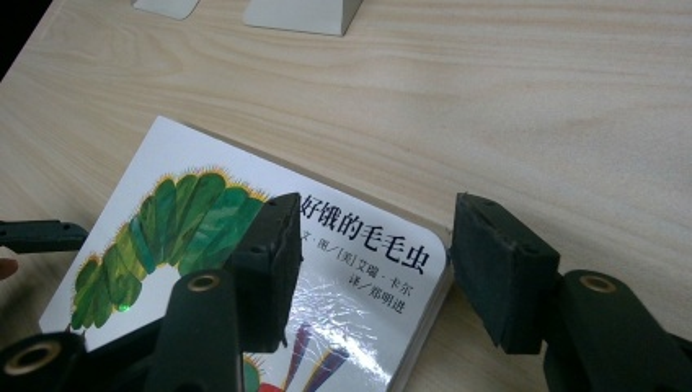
Question: Estimate how far from the lens the book at [188, 221] is.
[A] 7 cm [B] 17 cm [C] 11 cm [D] 25 cm
Answer: B

Question: How far away does the point at [307, 131] sit from the point where this was shot?
[A] 26 cm [B] 17 cm
Answer: B

Question: Which one's further back, the point at [217, 260] or the point at [296, 330]?
[A] the point at [217, 260] [B] the point at [296, 330]
Answer: A

Question: How do the point at [116, 198] and the point at [678, 108] compare, which is closer to the camera?
[A] the point at [116, 198] [B] the point at [678, 108]
Answer: B

Question: Estimate how far from the lens the point at [325, 196] is.
[A] 14 cm [B] 33 cm [C] 21 cm
Answer: A

